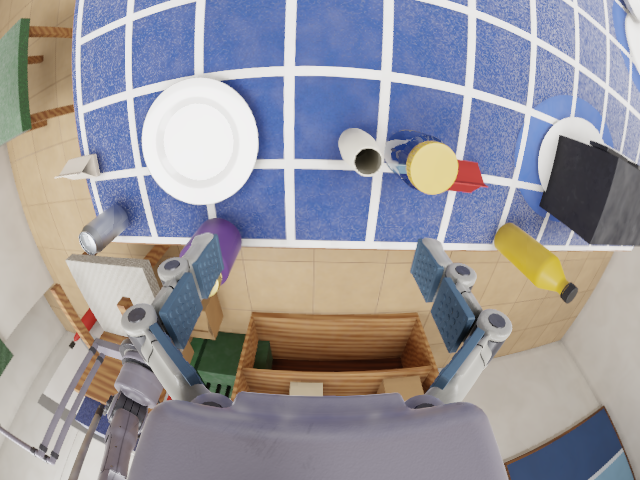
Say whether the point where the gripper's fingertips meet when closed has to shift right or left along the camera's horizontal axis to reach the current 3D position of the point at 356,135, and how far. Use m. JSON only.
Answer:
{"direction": "right", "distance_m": 0.048}

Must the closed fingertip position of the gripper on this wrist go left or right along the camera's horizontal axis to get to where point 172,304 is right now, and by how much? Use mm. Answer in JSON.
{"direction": "left", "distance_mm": 54}

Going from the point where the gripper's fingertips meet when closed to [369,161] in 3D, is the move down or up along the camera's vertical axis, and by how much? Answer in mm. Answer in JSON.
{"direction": "up", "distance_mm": 119}

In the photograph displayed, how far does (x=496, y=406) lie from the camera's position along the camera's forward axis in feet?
5.279

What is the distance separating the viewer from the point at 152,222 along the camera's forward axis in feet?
1.523

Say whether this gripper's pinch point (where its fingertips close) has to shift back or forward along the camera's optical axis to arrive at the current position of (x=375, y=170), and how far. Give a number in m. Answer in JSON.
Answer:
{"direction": "forward", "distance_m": 0.161}

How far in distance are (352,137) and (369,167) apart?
0.149 feet

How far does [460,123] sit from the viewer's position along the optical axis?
0.374 meters

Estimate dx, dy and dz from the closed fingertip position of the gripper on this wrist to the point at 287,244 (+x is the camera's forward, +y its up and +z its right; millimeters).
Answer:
(352, -2, -60)

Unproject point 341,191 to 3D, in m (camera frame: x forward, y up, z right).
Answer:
(0.441, 0.082, 0.037)

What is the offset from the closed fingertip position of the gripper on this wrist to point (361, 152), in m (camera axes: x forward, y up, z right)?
(0.264, 0.148, 0.068)

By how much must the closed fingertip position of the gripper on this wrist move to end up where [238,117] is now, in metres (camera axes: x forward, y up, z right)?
(0.221, 0.195, -0.124)

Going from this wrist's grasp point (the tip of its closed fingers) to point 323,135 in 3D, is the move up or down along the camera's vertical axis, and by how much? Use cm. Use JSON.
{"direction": "up", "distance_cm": 17.2}

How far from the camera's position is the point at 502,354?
205.4cm

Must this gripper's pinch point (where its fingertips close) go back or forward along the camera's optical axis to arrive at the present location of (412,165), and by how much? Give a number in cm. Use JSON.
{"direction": "forward", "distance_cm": 15.7}

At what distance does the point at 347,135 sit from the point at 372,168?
0.064m

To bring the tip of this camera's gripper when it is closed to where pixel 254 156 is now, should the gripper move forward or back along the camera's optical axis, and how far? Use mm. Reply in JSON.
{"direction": "forward", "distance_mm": 253}

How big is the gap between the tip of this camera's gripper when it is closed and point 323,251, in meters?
1.257

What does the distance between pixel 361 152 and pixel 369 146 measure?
13.2 centimetres

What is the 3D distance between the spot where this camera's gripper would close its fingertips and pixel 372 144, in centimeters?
19.9
